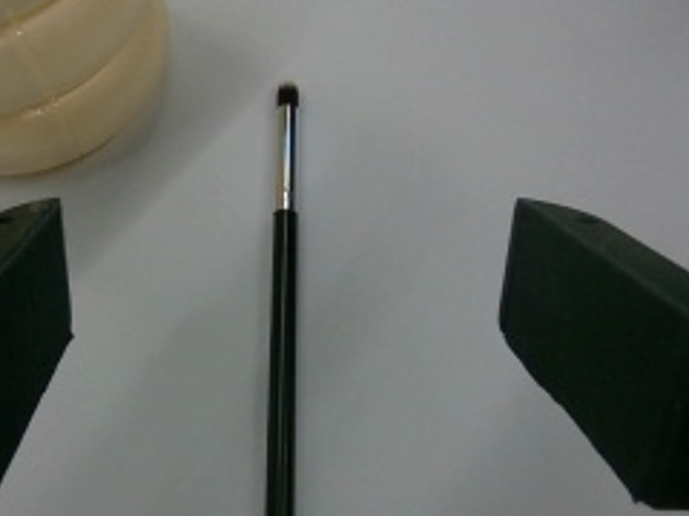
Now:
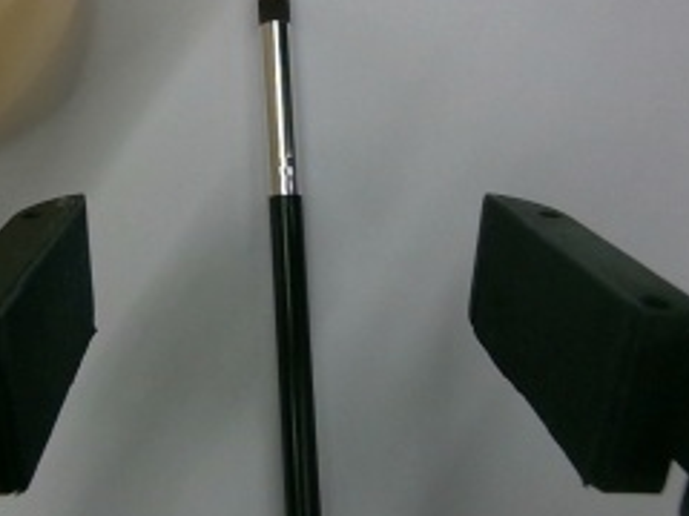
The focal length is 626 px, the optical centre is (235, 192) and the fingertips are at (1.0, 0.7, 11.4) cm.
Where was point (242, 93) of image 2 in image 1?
[261, 149]
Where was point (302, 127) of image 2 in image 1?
[302, 172]
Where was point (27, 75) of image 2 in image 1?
[119, 121]
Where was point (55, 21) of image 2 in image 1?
[143, 90]
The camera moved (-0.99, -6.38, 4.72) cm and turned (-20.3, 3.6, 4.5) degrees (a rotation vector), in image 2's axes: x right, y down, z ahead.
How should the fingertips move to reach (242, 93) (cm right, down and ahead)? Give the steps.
Same point in image 1: (261, 149)
Lens distortion: small
Without the rotation = (261, 149) rotated by (20.3, -3.6, -4.5) degrees = (209, -90)
Shift in y = -90 - 93 = -183 px
Pixels from centre = -90 - 192 = -282 px
Depth = (focal length × move down - pixels from centre × move ahead) / shift = (626 × (-6.38) - (-282) × 4.72) / (-183) = (-3993.88 - (-1331.04)) / (-183) = -2662.84 / (-183) = 14.6 cm
Right of the camera = (x - centre x) × depth / focal length = (242 - 235) × 14.6 / 626 = 0.2 cm
Down from the camera = (y - centre y) × depth / focal length = (93 - 192) × 14.6 / 626 = -2.3 cm
From the fingertips = (right, down, depth) - fingertips = (0.2, -2.3, 14.6) - (1.0, 0.7, 11.4) = (-0.8, -3.0, 3.2) cm
Would closing now pinch that exact spot? no
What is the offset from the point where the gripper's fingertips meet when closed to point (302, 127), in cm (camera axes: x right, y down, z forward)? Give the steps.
Same point in image 1: (302, 172)
Lens distortion: small
Without the rotation = (302, 172) rotated by (20.3, -3.6, -4.5) degrees = (255, -66)
Shift in y = -66 - 127 = -193 px
Pixels from centre = -66 - 192 = -258 px
Depth = (focal length × move down - pixels from centre × move ahead) / shift = (626 × (-6.38) - (-258) × 4.72) / (-193) = (-3993.88 - (-1217.76)) / (-193) = -2776.12 / (-193) = 14.4 cm
Right of the camera = (x - centre x) × depth / focal length = (302 - 235) × 14.4 / 626 = 1.5 cm
Down from the camera = (y - centre y) × depth / focal length = (127 - 192) × 14.4 / 626 = -1.5 cm
From the fingertips = (right, down, depth) - fingertips = (1.5, -1.5, 14.4) - (1.0, 0.7, 11.4) = (0.5, -2.2, 3.0) cm
Would closing now pinch that exact spot? no
